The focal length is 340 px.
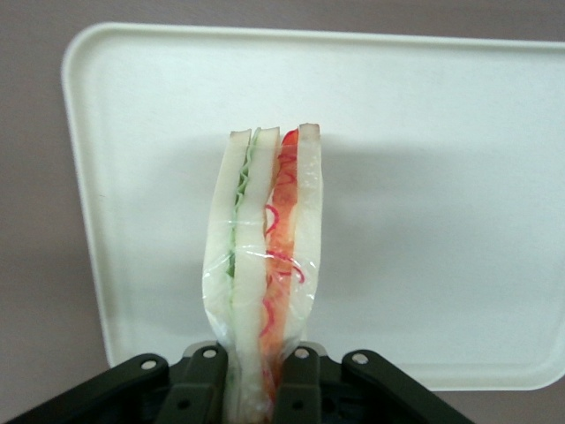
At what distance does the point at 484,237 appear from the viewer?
252 mm

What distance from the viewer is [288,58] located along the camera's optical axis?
0.210 meters

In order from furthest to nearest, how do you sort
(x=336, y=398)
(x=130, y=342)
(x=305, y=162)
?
(x=130, y=342)
(x=305, y=162)
(x=336, y=398)

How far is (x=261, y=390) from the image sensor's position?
0.106 metres

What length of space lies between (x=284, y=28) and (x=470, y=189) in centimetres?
16.5

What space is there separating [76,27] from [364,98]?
17.9cm

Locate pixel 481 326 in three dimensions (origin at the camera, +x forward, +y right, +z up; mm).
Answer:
(278, 161, -90)

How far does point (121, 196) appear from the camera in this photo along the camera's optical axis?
0.767 ft

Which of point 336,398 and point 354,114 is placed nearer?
point 336,398

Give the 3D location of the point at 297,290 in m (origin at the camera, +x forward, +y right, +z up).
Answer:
(0.118, 0.004, -0.025)

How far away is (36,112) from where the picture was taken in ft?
0.710

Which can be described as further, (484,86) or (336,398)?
(484,86)

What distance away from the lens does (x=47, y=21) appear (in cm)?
20.1

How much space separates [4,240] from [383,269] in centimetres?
27.6

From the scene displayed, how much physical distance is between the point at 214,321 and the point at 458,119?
202 millimetres

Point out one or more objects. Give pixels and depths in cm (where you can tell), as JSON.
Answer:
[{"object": "clear-wrapped sandwich", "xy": [263, 256]}, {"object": "tray", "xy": [425, 176], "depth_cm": 23.6}]

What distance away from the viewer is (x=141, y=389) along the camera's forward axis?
0.103 meters

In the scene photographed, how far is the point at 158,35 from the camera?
0.668 ft
